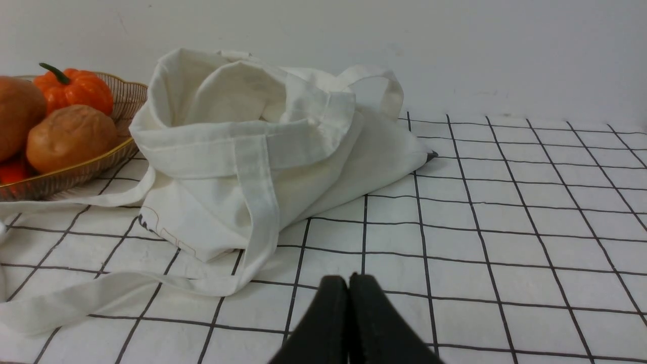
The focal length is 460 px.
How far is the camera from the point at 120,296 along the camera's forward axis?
1.057 feet

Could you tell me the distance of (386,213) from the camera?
0.409m

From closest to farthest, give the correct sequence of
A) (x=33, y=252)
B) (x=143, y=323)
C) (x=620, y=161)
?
(x=143, y=323) → (x=33, y=252) → (x=620, y=161)

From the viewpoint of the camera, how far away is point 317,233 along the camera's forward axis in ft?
1.260

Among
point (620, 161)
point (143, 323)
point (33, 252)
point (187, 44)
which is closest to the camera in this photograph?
point (143, 323)

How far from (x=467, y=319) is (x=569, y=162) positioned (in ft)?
0.857

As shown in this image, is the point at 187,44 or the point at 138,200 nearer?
the point at 138,200

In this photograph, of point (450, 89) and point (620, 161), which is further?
point (450, 89)

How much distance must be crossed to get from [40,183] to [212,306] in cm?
19.4

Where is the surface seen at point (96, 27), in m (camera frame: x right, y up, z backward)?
(-0.293, 0.202, -0.570)

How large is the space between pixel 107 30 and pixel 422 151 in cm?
41.7

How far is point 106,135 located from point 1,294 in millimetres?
169

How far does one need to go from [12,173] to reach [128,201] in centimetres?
11.1

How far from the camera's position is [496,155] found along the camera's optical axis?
0.497m

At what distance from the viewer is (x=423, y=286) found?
34.0 cm

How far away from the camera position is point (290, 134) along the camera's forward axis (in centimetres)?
35.6

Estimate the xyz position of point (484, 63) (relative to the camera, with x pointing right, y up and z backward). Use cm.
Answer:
(18.2, 15.3, -55.5)

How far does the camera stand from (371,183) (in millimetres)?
434

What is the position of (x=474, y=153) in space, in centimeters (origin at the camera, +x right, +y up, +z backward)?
(15.3, 4.0, -49.9)

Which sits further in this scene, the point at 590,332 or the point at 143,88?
the point at 143,88

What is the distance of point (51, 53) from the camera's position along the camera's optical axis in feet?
1.953

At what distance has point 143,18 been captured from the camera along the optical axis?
0.559 metres

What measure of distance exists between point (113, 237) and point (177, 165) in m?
0.093
